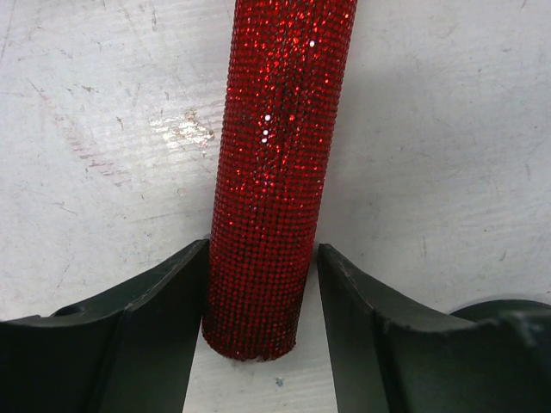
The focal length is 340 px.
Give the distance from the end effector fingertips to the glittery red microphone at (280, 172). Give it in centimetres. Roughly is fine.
About 5 cm.
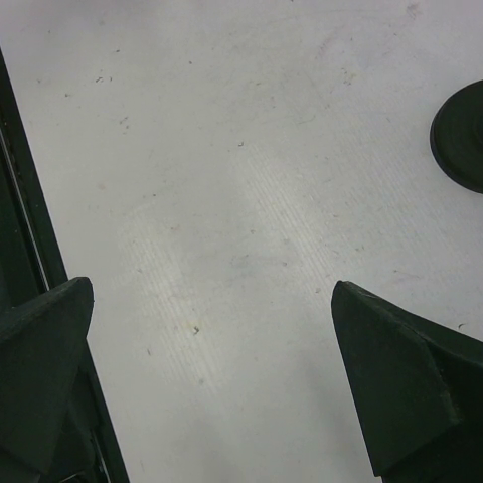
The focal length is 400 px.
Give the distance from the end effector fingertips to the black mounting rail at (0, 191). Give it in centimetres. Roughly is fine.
About 40 cm.
